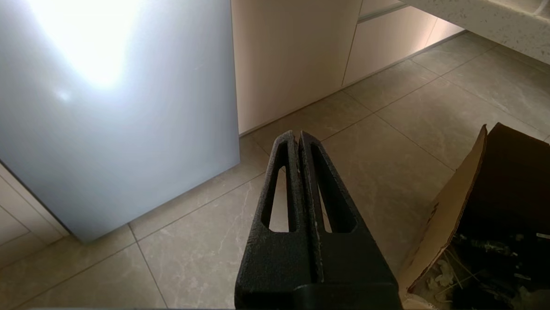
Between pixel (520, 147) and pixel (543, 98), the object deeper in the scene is pixel (543, 98).
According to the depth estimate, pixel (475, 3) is 367 millimeters from the camera.
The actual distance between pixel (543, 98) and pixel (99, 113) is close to 2046 millimeters.
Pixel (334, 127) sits 1375 millimeters from the camera.
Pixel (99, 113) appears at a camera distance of 707 millimeters.
